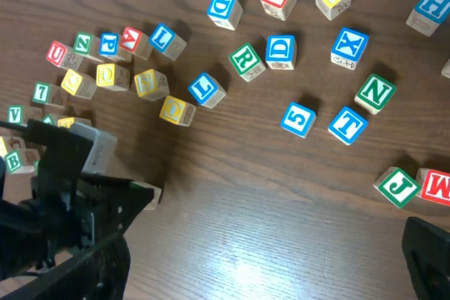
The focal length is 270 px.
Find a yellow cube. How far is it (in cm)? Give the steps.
Position in the image: (178, 111)
Opposite edges: (162, 105), (192, 117)
Span in pixels = √((192 − 162)² + (117 − 105)²) = 32 px
Actual span ≈ 3.9 cm
Depth = focal length × actual span ÷ span in pixels = 270 × 3.9 ÷ 32 = 32.9 cm
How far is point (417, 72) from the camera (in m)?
0.295
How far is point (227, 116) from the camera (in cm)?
35.2
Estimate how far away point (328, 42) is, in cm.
32.1
